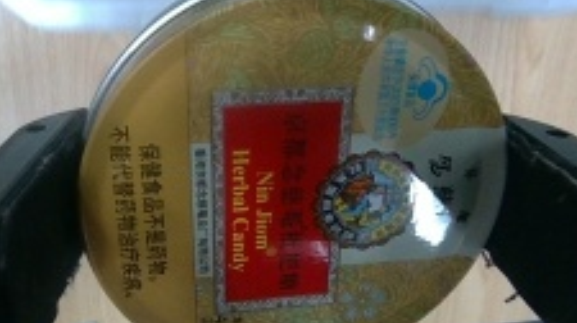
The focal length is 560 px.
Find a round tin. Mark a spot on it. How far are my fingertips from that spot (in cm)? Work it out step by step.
Where the fingertips would meet: pixel (274, 152), depth ~ 11.2 cm
Round tin: pixel (293, 170), depth ~ 8.4 cm
Forward = object depth - fingertip depth = 8.4 - 11.2 = -2.8 cm
Right of the fingertips ~ 0.1 cm
Down from the fingertips ~ 0.1 cm
Distance = sqrt(forward**2 + right**2 + down**2) = sqrt((-2.8)**2 + 0.1**2 + 0.1**2) = 2.8 cm
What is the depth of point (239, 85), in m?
0.079
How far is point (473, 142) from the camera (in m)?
0.087
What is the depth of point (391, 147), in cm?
8.5
